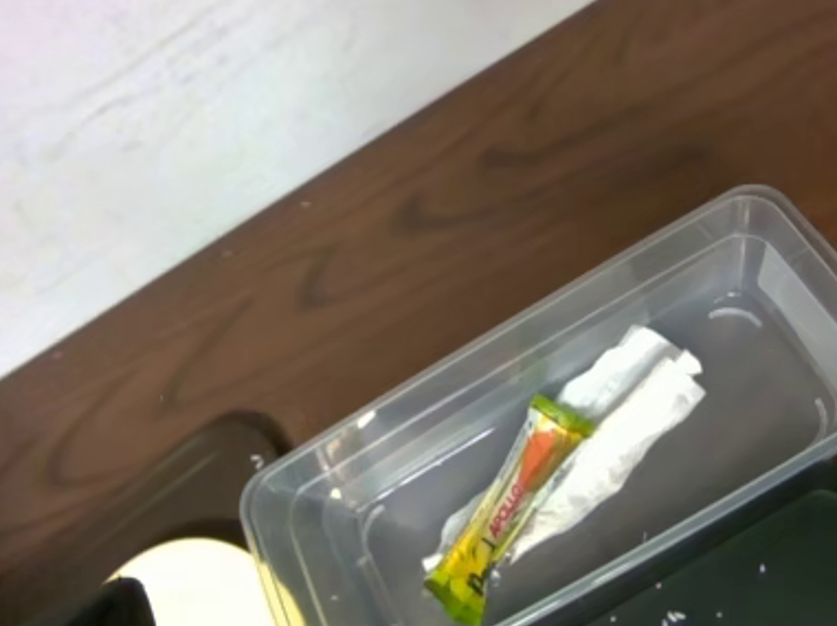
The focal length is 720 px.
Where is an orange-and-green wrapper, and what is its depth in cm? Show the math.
Location: (554, 431)
Edge pixels: (447, 612), (563, 410)
Size in the image = sqrt((563 - 447)^2 + (612 - 410)^2) = 233 px
Real size ≈ 13.3 cm
Distance from the camera = focal length * real size / size in the image = 720 * 13.3 / 233 = 41.1 cm
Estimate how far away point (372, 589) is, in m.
0.441
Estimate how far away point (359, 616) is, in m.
0.414
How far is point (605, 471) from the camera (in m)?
0.408
